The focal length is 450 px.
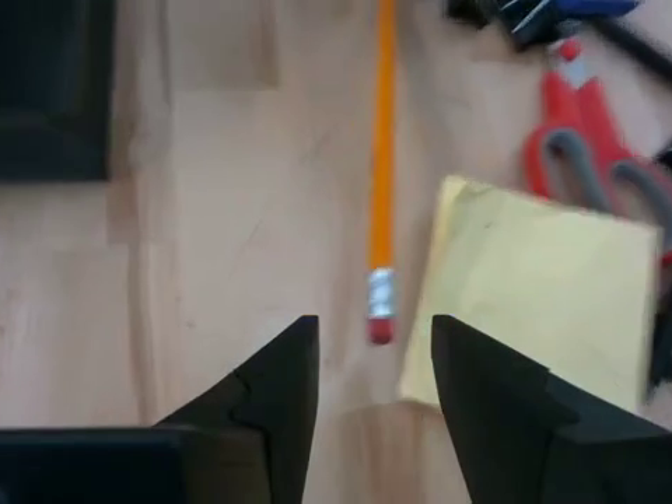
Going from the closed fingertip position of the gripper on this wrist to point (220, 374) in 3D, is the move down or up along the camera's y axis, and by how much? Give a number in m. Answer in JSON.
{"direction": "down", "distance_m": 0.019}

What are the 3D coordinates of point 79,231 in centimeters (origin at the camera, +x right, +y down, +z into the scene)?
(-8.7, -0.7, 15.2)

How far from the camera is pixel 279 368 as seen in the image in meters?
0.076

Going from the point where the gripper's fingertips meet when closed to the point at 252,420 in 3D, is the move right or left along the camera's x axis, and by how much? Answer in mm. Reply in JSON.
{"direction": "left", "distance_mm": 21}

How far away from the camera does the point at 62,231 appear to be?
5.96 inches

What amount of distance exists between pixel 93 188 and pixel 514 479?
0.155 meters

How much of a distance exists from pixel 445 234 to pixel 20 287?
140 millimetres

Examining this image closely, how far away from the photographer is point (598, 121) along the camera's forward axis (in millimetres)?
195

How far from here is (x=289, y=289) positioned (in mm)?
158

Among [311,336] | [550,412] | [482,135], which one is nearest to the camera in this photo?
[550,412]

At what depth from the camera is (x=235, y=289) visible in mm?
155

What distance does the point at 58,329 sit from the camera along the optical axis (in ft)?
0.462

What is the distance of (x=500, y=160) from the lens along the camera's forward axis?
0.192m

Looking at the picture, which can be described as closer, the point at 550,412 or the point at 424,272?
the point at 550,412

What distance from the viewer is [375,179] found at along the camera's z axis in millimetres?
179

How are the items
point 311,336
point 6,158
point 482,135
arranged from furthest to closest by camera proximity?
point 482,135
point 6,158
point 311,336

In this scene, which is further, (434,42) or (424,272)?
(434,42)

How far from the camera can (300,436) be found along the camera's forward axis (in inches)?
3.13

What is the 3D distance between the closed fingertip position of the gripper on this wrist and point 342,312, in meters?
0.049

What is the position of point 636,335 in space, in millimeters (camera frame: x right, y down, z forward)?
(100, 28, 150)

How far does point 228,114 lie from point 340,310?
88 millimetres

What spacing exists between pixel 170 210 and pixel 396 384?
9.9 cm

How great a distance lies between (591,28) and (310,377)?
24.0 centimetres

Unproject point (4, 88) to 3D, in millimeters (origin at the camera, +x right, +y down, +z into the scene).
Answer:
(-120, -59, 162)

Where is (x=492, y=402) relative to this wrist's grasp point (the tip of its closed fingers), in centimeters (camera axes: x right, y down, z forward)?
(1.6, 0.4, -3.6)

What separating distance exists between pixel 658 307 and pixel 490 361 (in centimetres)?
13.9
